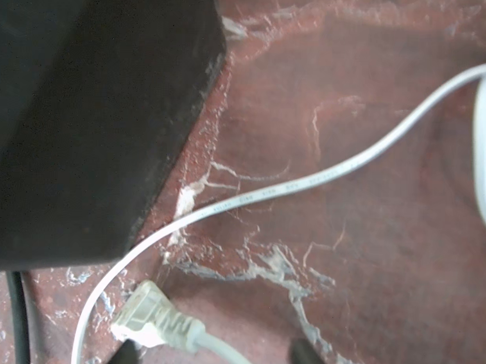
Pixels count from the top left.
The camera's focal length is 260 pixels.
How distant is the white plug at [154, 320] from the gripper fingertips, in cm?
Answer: 3.5 cm
